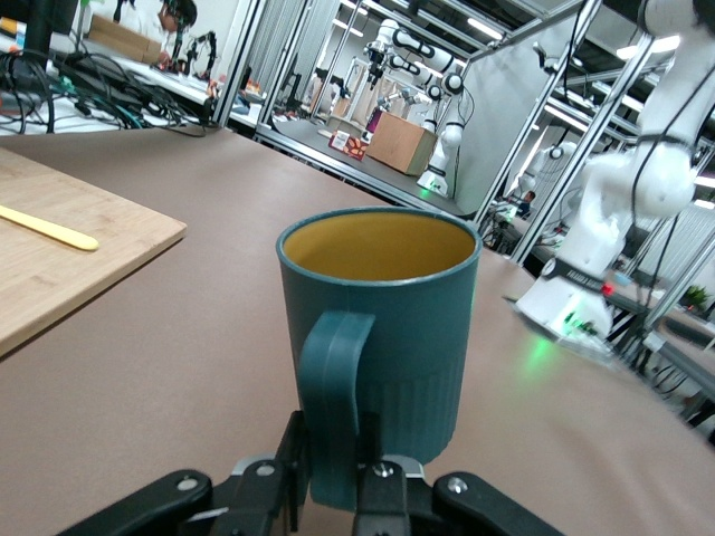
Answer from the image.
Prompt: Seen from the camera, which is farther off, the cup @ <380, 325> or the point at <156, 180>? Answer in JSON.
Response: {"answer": "point at <156, 180>"}

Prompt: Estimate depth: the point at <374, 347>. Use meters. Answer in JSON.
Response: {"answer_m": 0.140}

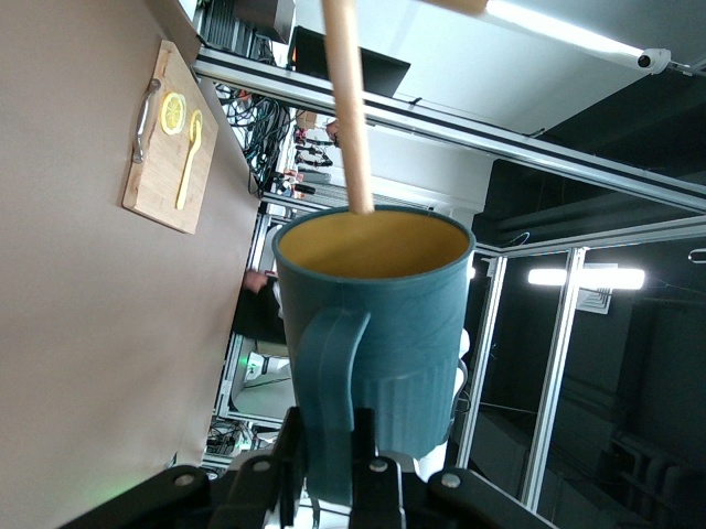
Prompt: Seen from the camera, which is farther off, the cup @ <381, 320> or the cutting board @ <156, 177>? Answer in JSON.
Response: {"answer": "cutting board"}

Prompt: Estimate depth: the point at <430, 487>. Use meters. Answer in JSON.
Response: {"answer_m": 0.108}

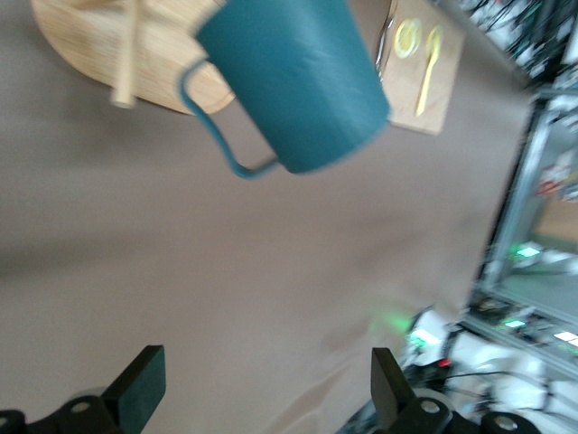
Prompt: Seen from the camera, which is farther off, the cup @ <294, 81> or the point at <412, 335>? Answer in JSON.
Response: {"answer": "point at <412, 335>"}

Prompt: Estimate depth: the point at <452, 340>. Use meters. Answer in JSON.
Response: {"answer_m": 1.220}

